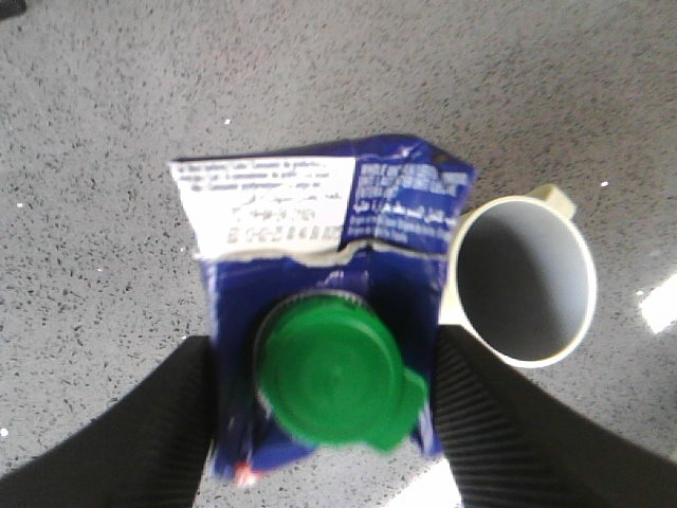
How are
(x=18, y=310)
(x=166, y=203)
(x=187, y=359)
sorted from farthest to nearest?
1. (x=166, y=203)
2. (x=18, y=310)
3. (x=187, y=359)

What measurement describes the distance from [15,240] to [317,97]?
20.0 centimetres

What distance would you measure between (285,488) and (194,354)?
23.3 centimetres

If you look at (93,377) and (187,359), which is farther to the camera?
(93,377)

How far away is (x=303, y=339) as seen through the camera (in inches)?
3.84

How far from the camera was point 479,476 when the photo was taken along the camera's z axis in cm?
9.0

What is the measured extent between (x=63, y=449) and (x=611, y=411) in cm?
37.7

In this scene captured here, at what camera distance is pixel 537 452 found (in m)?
0.07

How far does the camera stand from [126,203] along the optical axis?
11.91 inches

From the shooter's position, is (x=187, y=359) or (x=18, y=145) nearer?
(x=187, y=359)

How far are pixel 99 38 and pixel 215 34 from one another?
0.227ft

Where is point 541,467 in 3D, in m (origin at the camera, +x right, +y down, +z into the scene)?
(0.027, 0.032, 0.071)

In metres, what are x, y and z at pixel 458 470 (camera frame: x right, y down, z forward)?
(0.023, 0.046, 0.100)

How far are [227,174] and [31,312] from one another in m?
0.24

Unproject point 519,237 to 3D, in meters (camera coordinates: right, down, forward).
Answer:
(0.102, 0.004, 0.292)

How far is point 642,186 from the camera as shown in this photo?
0.40 meters

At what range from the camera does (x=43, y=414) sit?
270 mm

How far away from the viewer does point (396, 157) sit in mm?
101

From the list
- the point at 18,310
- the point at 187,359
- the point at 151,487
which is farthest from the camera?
the point at 18,310

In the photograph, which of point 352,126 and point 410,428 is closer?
point 410,428

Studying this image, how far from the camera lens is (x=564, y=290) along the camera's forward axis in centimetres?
27.6

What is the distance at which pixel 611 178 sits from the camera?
1.309 ft

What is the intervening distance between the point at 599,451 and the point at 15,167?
31.2cm
